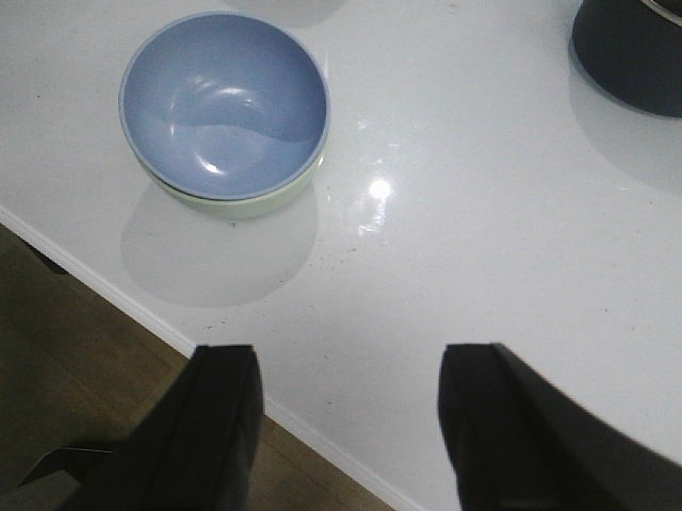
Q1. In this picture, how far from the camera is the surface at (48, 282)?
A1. roughly 112.2 centimeters

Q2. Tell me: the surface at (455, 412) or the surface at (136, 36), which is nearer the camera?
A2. the surface at (455, 412)

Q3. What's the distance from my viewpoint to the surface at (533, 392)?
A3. roughly 9.1 centimeters

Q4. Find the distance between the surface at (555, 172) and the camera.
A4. roughly 42.1 centimeters

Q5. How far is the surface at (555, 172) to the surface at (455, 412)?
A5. roughly 36.6 centimeters

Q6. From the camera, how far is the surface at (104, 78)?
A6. roughly 45.1 centimeters

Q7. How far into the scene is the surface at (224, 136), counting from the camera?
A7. roughly 40.3 centimeters

